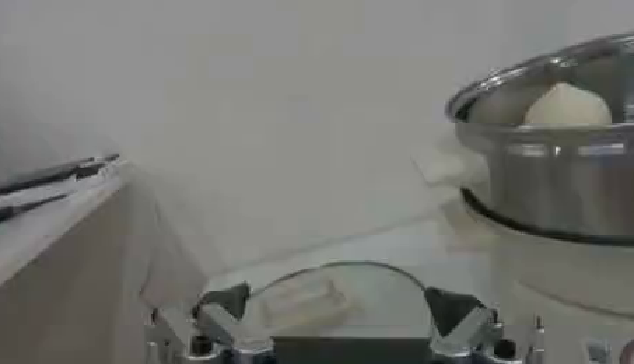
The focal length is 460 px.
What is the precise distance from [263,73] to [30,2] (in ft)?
1.106

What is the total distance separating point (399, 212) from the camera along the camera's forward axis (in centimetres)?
71.0

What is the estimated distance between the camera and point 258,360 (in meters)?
0.125

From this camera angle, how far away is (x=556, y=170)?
27.0 centimetres

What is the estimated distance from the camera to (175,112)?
2.217 feet

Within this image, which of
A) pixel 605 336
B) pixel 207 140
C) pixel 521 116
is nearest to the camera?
pixel 605 336

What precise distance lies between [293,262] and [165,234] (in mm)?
213

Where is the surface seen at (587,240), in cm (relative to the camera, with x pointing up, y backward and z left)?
(-3.5, -27.4, -16.1)

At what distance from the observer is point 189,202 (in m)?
0.723

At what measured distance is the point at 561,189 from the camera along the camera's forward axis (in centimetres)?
27.3

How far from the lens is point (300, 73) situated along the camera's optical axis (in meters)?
0.649

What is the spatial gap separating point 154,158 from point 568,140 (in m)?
0.590

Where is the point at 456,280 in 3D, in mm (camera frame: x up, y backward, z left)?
(-115, -540, -164)

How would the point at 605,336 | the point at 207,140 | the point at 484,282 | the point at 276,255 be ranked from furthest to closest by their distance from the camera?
the point at 276,255, the point at 207,140, the point at 484,282, the point at 605,336

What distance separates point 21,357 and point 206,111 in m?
0.587

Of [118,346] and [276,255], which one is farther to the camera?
[118,346]

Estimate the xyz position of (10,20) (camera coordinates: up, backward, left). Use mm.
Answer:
(227, -642, 431)

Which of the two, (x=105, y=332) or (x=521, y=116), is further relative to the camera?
(x=105, y=332)

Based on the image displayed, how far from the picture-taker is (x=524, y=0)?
0.605 m

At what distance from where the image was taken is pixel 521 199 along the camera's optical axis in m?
0.303

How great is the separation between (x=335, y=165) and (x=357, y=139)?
0.171ft

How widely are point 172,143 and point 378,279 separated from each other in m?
0.360
